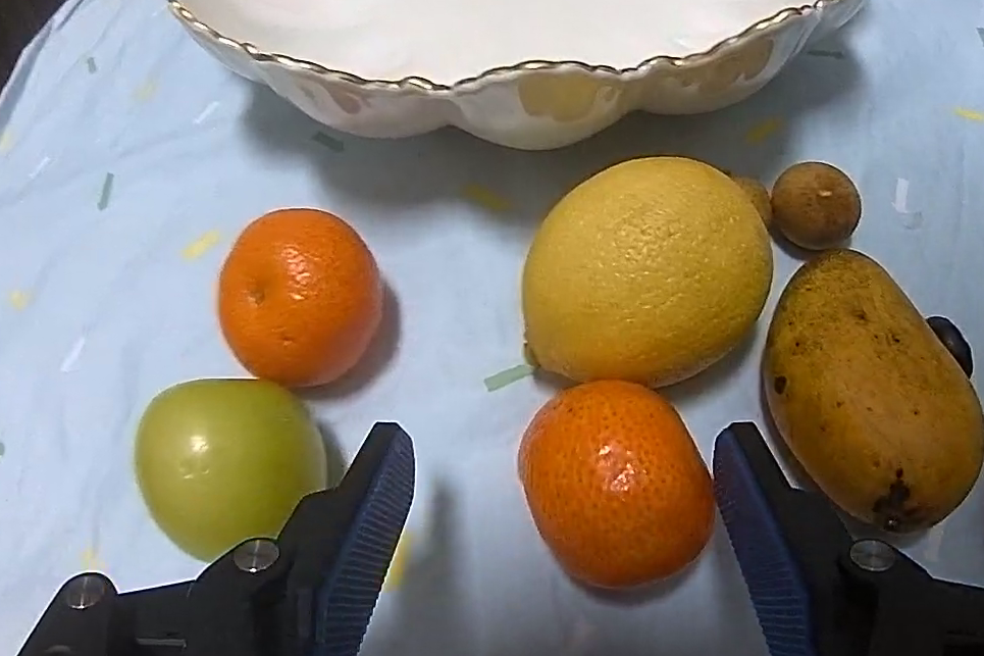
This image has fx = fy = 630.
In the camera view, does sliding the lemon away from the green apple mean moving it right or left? Right
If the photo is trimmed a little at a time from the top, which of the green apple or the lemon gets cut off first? The lemon
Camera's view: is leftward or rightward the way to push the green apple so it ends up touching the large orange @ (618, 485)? Rightward
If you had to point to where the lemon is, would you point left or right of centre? Right
